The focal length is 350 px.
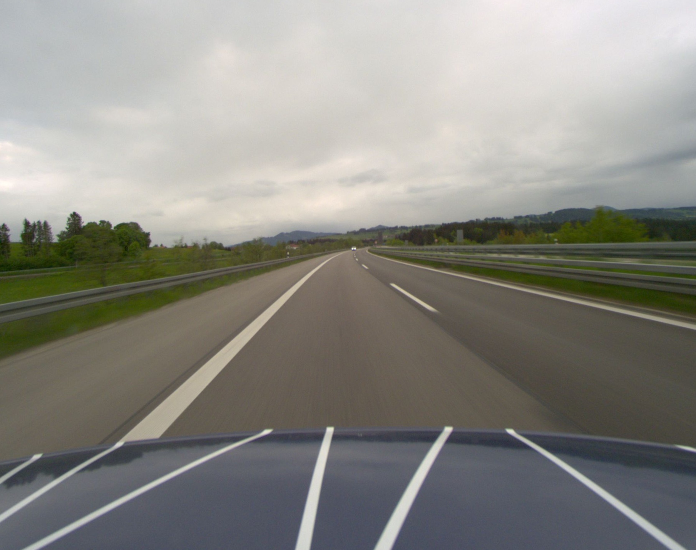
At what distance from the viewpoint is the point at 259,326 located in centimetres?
760

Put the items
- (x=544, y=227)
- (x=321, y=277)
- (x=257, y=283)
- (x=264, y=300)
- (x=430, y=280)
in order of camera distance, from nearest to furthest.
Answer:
1. (x=264, y=300)
2. (x=430, y=280)
3. (x=257, y=283)
4. (x=321, y=277)
5. (x=544, y=227)

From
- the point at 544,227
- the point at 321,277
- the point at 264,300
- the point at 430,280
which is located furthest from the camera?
the point at 544,227

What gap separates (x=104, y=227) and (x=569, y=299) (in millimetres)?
30428

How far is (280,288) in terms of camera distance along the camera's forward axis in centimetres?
1458

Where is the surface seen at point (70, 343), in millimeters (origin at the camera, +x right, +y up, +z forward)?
(-5353, -1314, 6555)

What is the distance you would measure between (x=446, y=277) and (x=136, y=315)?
41.5 ft

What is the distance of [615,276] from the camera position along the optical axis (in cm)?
904

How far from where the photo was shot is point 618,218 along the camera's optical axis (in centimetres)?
4347

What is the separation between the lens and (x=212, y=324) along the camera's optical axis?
26.3 ft

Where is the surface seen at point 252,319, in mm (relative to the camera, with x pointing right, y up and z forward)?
(-2340, -1053, 8404)

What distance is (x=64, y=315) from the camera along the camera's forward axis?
22.2 ft

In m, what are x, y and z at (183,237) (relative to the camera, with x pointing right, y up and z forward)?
(-13.38, 3.07, 27.53)

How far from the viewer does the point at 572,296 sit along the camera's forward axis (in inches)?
396

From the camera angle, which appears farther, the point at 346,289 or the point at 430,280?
the point at 430,280

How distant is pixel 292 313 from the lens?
9.08 meters

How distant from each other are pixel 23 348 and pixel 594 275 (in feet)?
42.3

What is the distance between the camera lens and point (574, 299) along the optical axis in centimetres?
986

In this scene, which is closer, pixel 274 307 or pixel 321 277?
pixel 274 307

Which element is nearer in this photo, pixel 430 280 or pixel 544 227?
pixel 430 280

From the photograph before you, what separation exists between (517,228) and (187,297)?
227 ft

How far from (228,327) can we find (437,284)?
9.03 meters

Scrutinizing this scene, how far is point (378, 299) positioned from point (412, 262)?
68.8 feet
